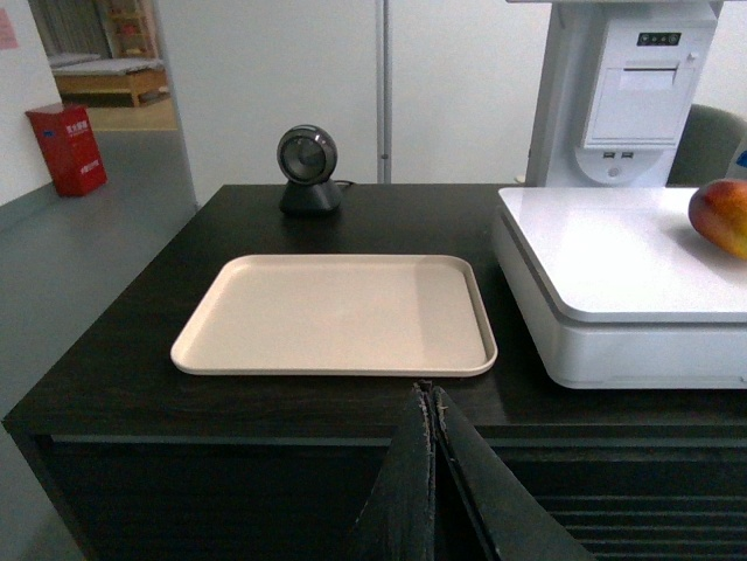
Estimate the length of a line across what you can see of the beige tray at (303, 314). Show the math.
Physical size: about 29.9 cm
Edge pixels: (194, 313), (486, 316)
Size in the image = sqrt((486 - 194)^2 + (316 - 313)^2) = 292 px
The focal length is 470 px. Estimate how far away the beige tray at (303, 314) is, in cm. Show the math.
Distance from the camera = focal length * physical size / size in the image = 470 * 29.9 / 292 = 48.1 cm
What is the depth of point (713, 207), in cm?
41.7
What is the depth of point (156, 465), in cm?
39.4
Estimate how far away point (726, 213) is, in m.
0.405
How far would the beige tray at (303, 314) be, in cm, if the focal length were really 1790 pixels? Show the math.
Distance from the camera = focal length * physical size / size in the image = 1790 * 29.9 / 292 = 183.3 cm
